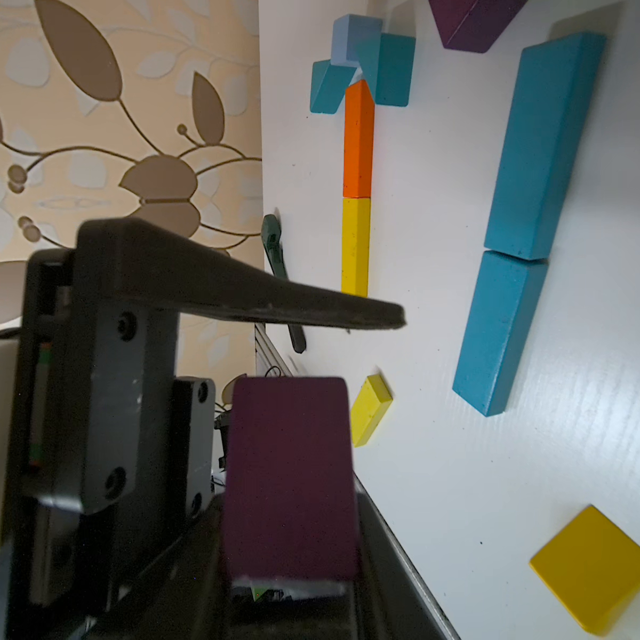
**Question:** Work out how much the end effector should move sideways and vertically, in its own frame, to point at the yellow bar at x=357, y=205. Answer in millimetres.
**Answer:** The sideways and vertical offset from the gripper's axis to the yellow bar at x=357, y=205 is 61 millimetres right and 27 millimetres up.

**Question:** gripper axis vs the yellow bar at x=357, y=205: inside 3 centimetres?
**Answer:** no

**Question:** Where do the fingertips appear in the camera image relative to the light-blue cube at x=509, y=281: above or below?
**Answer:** The fingertips appear below the light-blue cube at x=509, y=281 in the camera image.

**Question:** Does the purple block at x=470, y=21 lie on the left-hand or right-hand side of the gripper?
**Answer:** My answer: right.

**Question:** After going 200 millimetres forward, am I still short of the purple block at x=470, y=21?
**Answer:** no

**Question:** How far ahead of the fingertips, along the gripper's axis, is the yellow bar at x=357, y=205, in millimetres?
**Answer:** Close to 257 millimetres.

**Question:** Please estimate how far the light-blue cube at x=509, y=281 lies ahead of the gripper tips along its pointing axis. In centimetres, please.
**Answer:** About 11.4 centimetres, forward only.

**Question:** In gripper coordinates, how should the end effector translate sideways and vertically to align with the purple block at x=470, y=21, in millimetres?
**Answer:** The gripper should go 93 millimetres right and 131 millimetres up.

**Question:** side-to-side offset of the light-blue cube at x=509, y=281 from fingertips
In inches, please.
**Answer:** That's 4.6 inches right.

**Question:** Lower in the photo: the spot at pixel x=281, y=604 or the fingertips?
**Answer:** In the photo, the spot at pixel x=281, y=604 appears lower than the fingertips.

